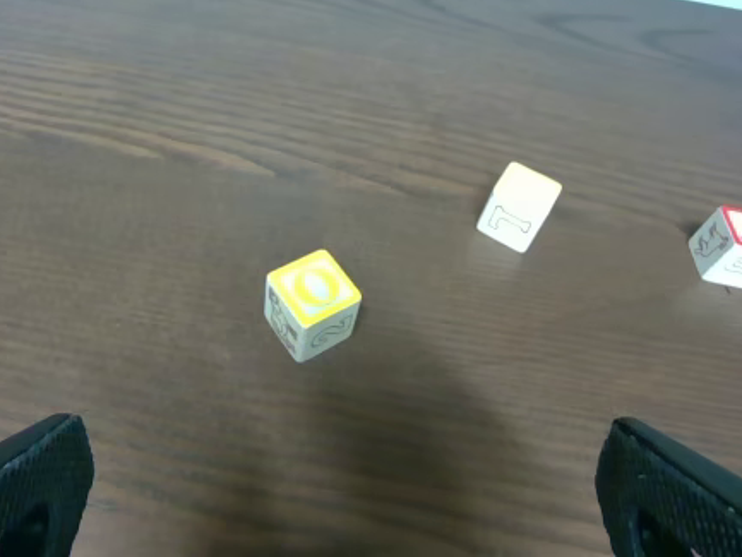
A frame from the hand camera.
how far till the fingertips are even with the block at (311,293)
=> 4.9 inches
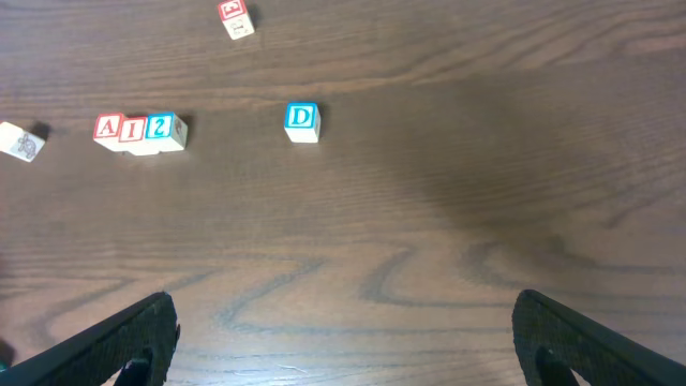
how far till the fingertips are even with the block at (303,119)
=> 10.8 inches
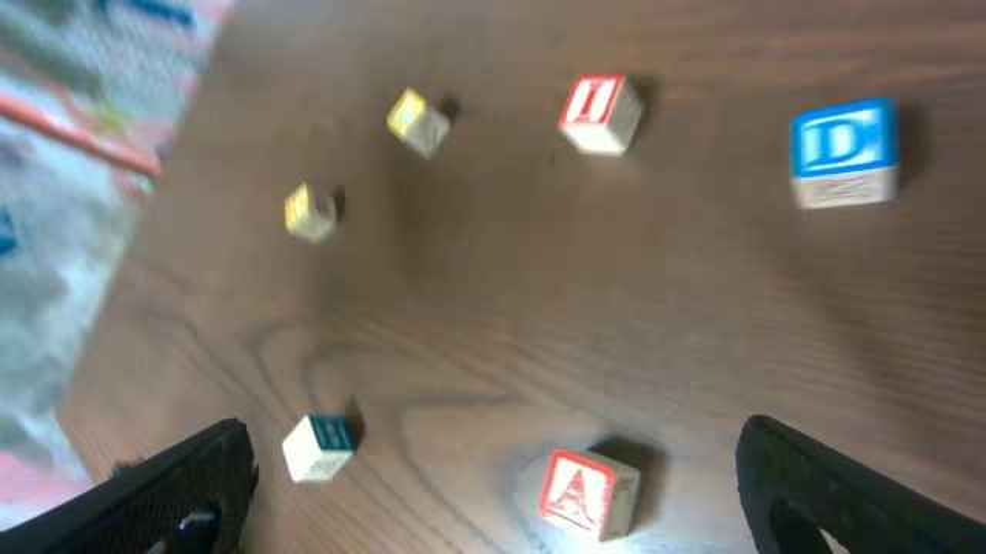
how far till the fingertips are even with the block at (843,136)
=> 4.7 inches
